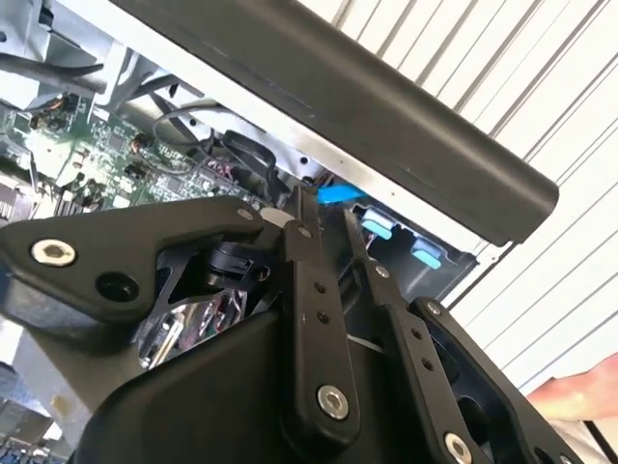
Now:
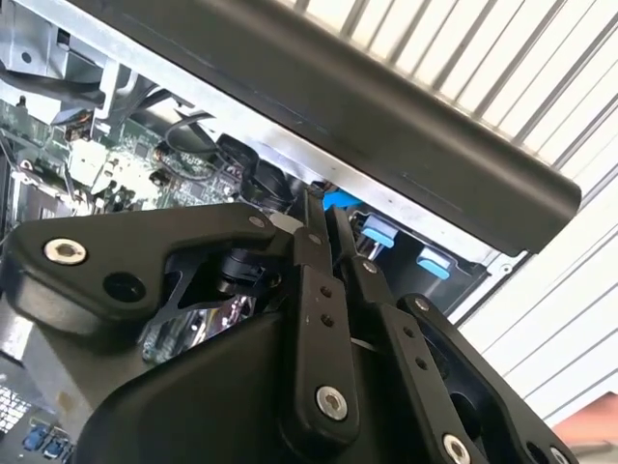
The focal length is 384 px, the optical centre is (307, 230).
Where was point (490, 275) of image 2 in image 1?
[478, 263]
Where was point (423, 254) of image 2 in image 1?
[416, 245]
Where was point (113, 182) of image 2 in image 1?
[81, 174]
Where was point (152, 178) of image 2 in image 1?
[127, 171]
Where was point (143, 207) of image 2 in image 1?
[115, 201]
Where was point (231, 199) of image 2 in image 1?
[211, 194]
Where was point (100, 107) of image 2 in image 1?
[101, 92]
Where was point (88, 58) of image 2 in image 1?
[72, 41]
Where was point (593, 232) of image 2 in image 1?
[547, 229]
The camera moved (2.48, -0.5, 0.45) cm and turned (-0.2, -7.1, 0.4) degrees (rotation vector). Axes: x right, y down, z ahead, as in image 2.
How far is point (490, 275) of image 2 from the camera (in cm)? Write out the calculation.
Same point in image 1: (478, 263)
Lens distortion: small
With the camera's turn undone = (478, 263) rotated by (0.2, 7.1, -0.4) degrees = (539, 262)
Disparity in x = 539 - 490 = 49 px
Pixels from centre = 539 - 307 = 232 px
Depth = (focal length * move right - pixels from centre * move ahead) / disparity = (384 * 2.48 - 232 * 0.45) / 49 = (952.32 - 104.4) / 49 = 847.92 / 49 = 17.3 cm
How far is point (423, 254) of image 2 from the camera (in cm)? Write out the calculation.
Same point in image 1: (416, 245)
Lens distortion: small
With the camera's turn undone = (416, 245) rotated by (0.2, 7.1, -0.4) degrees = (470, 243)
Disparity in x = 470 - 423 = 47 px
Pixels from centre = 470 - 307 = 163 px
Depth = (focal length * move right - pixels from centre * move ahead) / disparity = (384 * 2.48 - 163 * 0.45) / 47 = (952.32 - 73.35) / 47 = 878.97 / 47 = 18.7 cm
